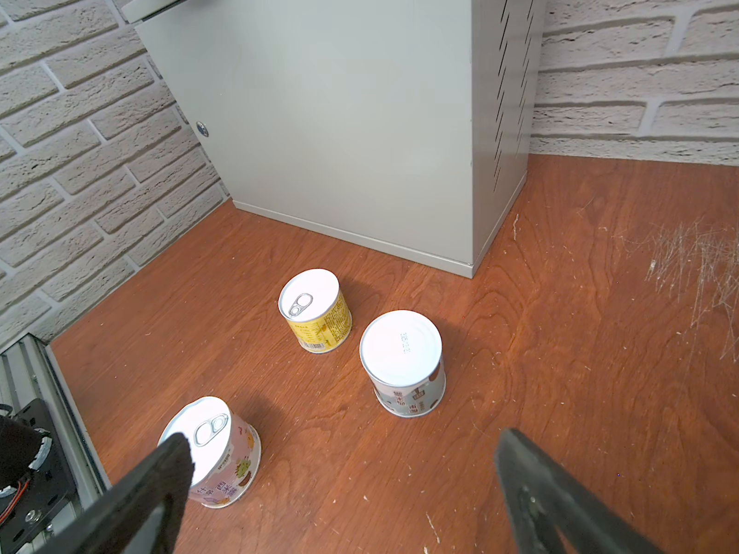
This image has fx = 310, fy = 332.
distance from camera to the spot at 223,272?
21 inches, roughly.
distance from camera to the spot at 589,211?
17 inches, roughly.
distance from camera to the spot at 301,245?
21 inches, roughly.
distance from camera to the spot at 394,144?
13 inches, roughly.
